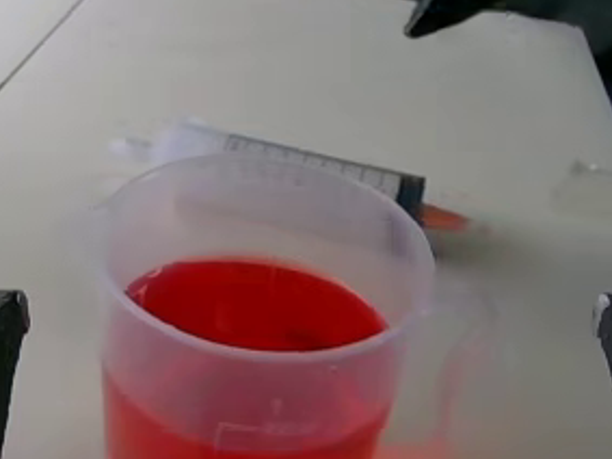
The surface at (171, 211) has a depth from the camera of 27.5 centimetres.
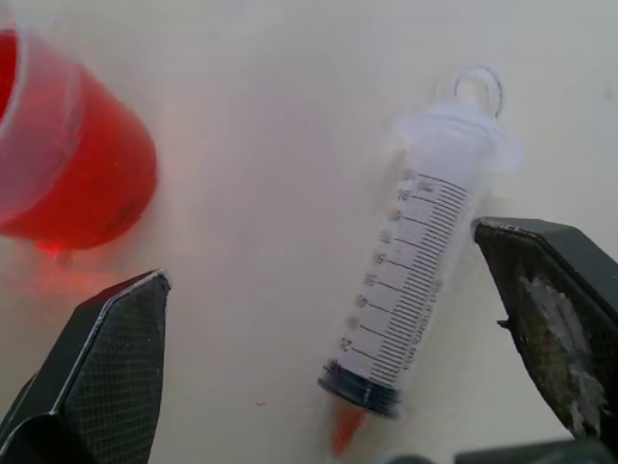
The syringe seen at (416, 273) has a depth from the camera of 18.2 centimetres.
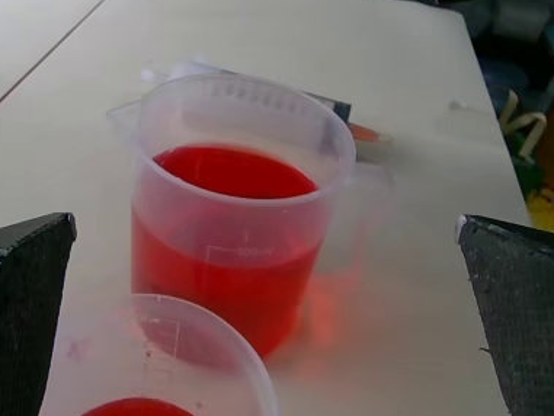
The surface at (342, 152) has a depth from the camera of 26.0 centimetres.
